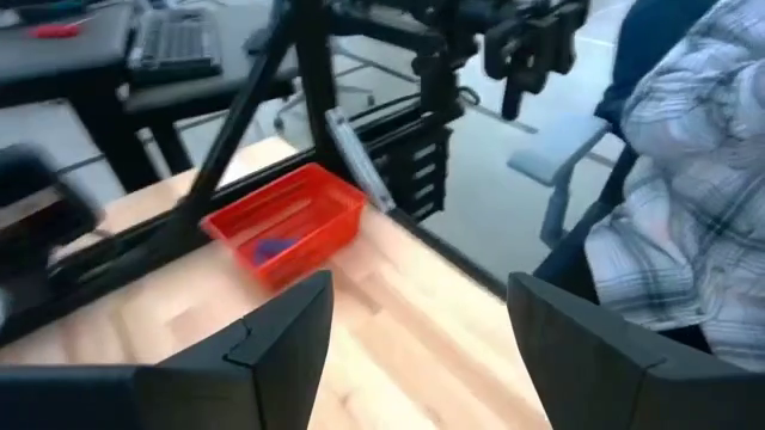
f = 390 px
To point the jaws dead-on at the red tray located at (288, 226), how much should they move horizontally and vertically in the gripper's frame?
Left by 13.8 centimetres / down by 12.6 centimetres
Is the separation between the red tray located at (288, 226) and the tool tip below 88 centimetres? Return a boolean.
True
